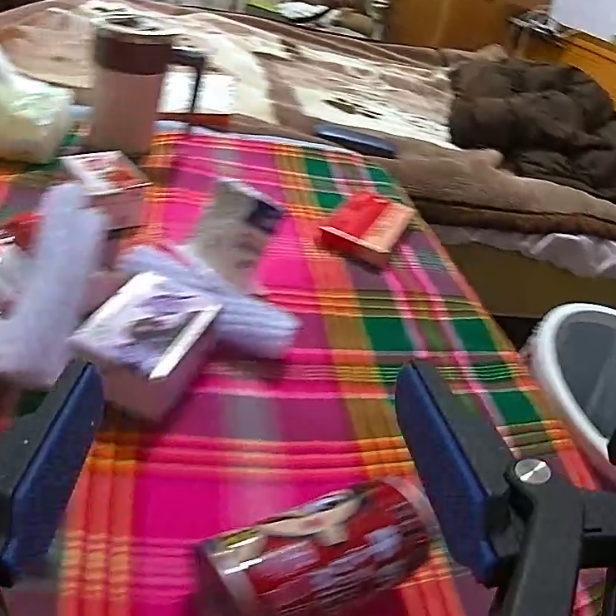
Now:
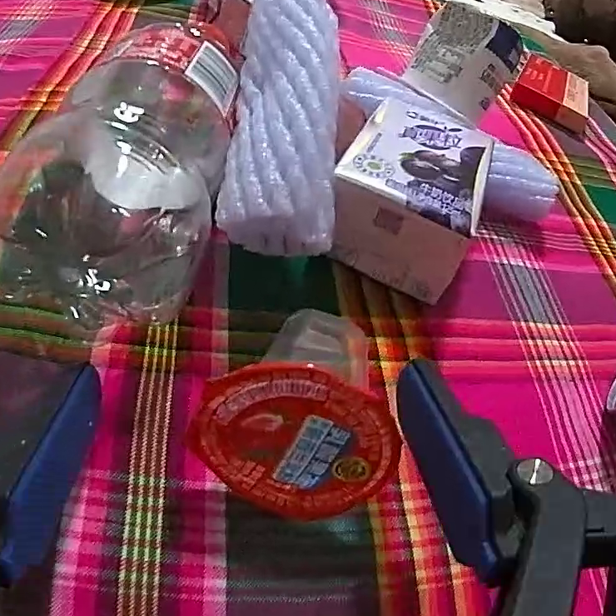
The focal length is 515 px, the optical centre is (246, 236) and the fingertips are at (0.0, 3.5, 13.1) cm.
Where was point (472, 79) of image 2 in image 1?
[229, 247]
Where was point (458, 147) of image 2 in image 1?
[183, 312]
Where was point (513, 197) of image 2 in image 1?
[247, 342]
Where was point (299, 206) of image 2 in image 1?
[32, 364]
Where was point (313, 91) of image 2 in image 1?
[57, 284]
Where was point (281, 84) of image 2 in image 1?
[37, 281]
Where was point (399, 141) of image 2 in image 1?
[134, 311]
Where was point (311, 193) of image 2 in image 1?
[42, 355]
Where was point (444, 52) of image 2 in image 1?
[211, 224]
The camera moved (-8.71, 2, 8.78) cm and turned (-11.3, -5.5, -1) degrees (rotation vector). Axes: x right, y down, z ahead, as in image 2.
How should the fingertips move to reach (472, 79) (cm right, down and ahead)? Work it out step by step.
In image 1: (229, 247)
Lens distortion: too large to triangulate
Depth by eye: about 22.1 cm
Right of the camera: about 10.8 cm
Down from the camera: about -7.5 cm
Offset = (right, down, depth) - fingertips = (10.8, -7.5, 22.1) - (0.0, 3.5, 13.1) = (10.8, -11.0, 9.0) cm
Would closing now pinch that exact spot? no
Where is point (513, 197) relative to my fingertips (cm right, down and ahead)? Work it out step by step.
In image 1: (247, 342)
Lens distortion: too large to triangulate
Depth by eye: about 20.2 cm
Right of the camera: about 11.6 cm
Down from the camera: about -1.7 cm
Offset = (right, down, depth) - fingertips = (11.6, -1.7, 20.2) - (0.0, 3.5, 13.1) = (11.6, -5.2, 7.1) cm
Would closing now pinch that exact spot? no
